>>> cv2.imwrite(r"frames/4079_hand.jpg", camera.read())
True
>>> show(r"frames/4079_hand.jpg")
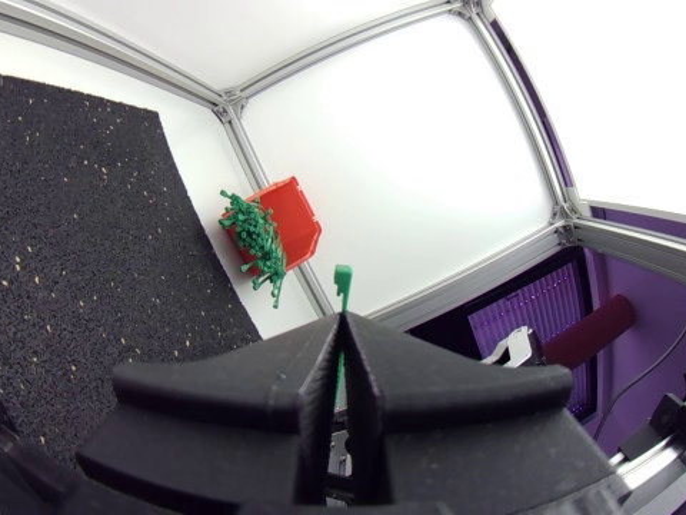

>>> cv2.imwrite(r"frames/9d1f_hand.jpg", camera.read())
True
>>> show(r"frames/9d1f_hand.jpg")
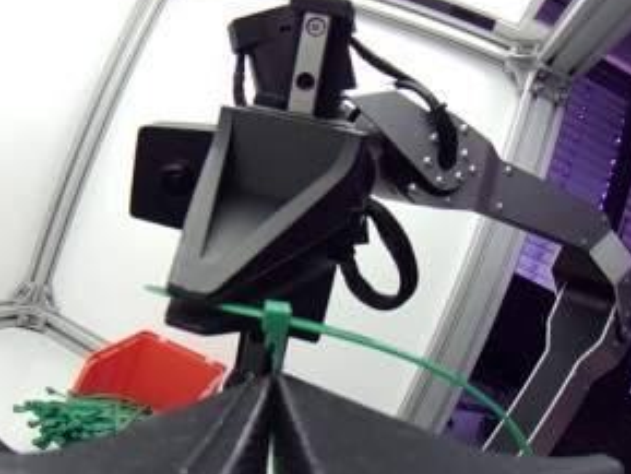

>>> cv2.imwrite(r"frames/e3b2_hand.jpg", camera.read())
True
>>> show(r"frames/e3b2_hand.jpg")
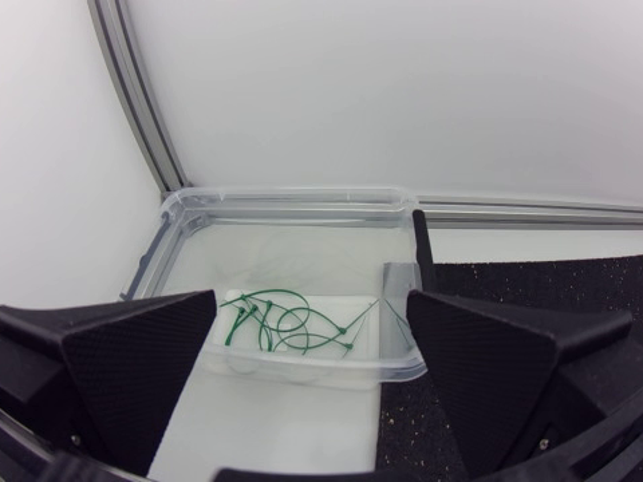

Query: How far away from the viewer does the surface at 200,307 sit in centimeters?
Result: about 9.4 centimeters
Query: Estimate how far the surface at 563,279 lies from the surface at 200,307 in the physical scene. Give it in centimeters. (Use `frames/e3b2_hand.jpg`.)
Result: about 51.8 centimeters
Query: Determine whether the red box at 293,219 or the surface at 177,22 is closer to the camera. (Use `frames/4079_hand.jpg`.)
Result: the surface at 177,22
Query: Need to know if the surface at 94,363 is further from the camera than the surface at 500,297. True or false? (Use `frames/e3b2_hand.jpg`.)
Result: false
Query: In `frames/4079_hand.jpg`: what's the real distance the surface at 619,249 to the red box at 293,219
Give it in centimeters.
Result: about 78.7 centimeters
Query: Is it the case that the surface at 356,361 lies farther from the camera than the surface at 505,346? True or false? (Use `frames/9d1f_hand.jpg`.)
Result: false
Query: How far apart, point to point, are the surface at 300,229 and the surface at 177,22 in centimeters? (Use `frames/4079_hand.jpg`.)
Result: about 50.2 centimeters
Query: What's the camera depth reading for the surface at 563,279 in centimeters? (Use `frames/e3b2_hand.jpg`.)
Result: about 37.6 centimeters
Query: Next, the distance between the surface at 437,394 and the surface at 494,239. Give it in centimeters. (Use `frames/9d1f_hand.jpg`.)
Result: about 25.8 centimeters
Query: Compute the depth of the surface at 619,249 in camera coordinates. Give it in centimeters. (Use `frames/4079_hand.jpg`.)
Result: about 56.4 centimeters
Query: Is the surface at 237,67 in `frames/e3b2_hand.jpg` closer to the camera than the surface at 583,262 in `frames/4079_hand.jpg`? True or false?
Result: true
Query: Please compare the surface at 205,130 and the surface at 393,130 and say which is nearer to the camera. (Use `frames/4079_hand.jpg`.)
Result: the surface at 205,130
